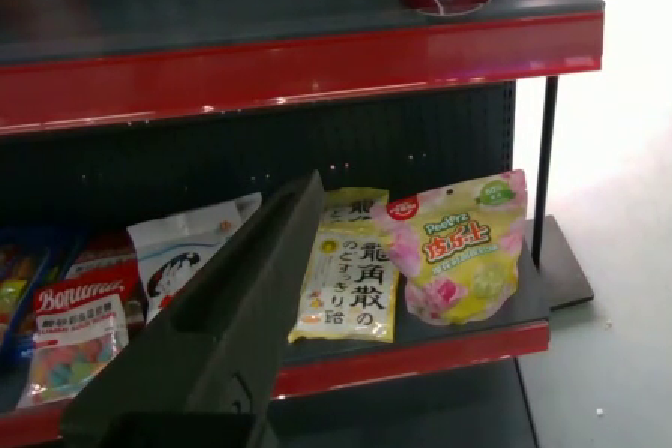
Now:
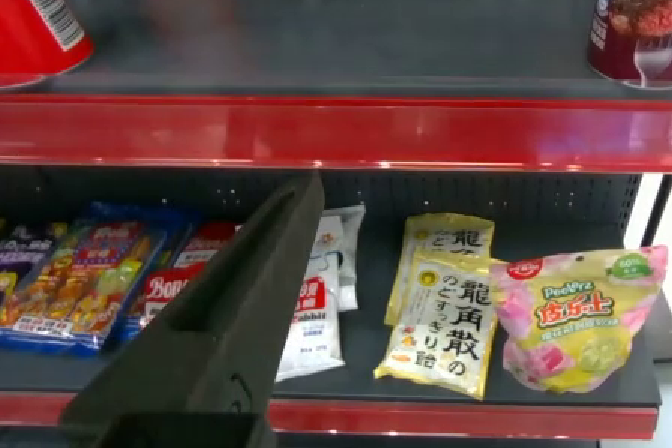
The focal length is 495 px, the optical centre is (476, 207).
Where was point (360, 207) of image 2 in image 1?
[256, 194]
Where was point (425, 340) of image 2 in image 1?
[332, 300]
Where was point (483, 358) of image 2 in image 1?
[389, 307]
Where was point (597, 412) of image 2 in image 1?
[497, 334]
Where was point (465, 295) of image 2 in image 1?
[366, 256]
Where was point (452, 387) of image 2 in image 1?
[363, 337]
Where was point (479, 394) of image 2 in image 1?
[389, 338]
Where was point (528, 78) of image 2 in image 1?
[349, 17]
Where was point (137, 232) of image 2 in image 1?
[15, 254]
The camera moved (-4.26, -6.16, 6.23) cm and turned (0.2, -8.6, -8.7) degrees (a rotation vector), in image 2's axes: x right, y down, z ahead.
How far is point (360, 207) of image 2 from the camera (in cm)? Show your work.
Same point in image 1: (256, 194)
Lens distortion: small
Without the rotation = (256, 194) rotated by (-0.2, 8.6, 8.7) degrees = (344, 170)
Disparity in y = 170 - 207 = -37 px
Pixels from centre = 170 - 207 = -37 px
Depth = (focal length × move down - pixels from centre × move ahead) / disparity = (495 × (-6.16) - (-37) × 6.23) / (-37) = (-3049.2 - (-230.51)) / (-37) = -2818.69 / (-37) = 76.2 cm
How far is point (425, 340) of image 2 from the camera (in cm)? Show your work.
Same point in image 1: (332, 300)
Lens distortion: small
Without the rotation = (332, 300) rotated by (-0.2, 8.6, 8.7) degrees = (397, 282)
Disparity in y = 282 - 340 = -58 px
Pixels from centre = 282 - 207 = 75 px
Depth = (focal length × move down - pixels from centre × move ahead) / disparity = (495 × (-6.16) - 75 × 6.23) / (-58) = (-3049.2 - 467.25) / (-58) = -3516.45 / (-58) = 60.6 cm
